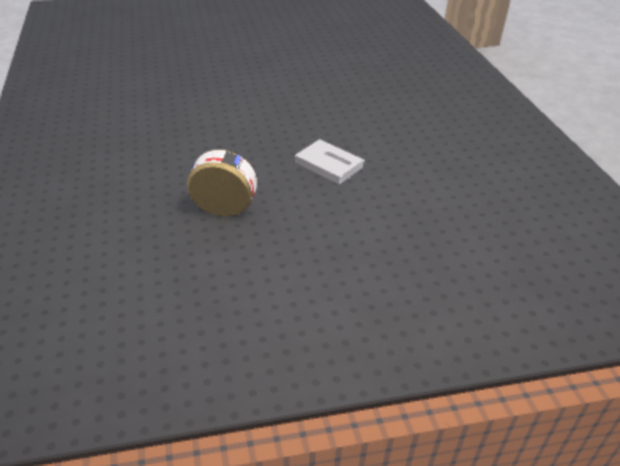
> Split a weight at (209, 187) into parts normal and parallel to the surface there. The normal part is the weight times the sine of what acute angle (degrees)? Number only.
0
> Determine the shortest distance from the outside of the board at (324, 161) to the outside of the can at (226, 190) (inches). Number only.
4.5
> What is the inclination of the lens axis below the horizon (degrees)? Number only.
41
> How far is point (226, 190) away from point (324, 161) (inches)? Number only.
6.8
